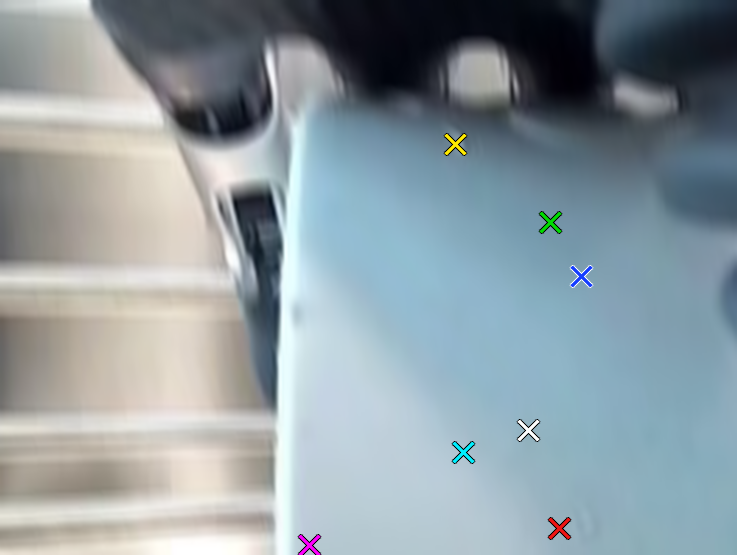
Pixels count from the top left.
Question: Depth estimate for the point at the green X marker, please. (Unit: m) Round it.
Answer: Its depth is about 0.08 meters.

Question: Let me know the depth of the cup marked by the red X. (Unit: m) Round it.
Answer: 0.07 meters, roughly.

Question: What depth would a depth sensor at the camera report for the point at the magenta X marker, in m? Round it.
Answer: It's 0.08 meters away.

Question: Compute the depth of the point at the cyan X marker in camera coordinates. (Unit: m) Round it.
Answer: Its depth is about 0.07 meters.

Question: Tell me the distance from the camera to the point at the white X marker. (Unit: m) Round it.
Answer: Close to 0.07 meters.

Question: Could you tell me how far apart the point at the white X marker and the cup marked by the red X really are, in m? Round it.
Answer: My estimate is 0.01 meters.

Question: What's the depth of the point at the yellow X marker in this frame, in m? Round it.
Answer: I'd estimate 0.08 meters.

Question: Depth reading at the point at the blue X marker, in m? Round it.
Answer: Looks like 0.07 meters.

